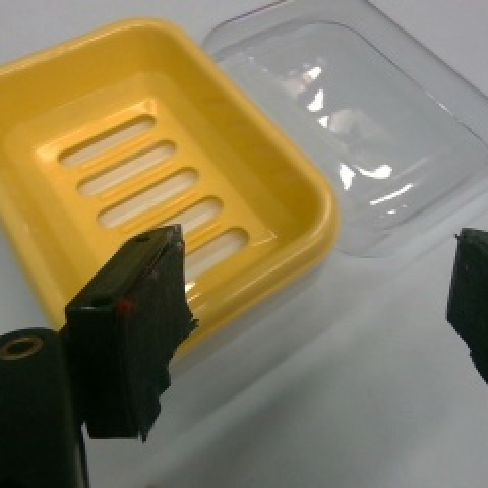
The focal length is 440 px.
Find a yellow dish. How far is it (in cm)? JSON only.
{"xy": [118, 145], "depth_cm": 18.2}
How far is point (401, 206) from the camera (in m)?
0.186
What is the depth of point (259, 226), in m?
0.165
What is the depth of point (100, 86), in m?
0.182
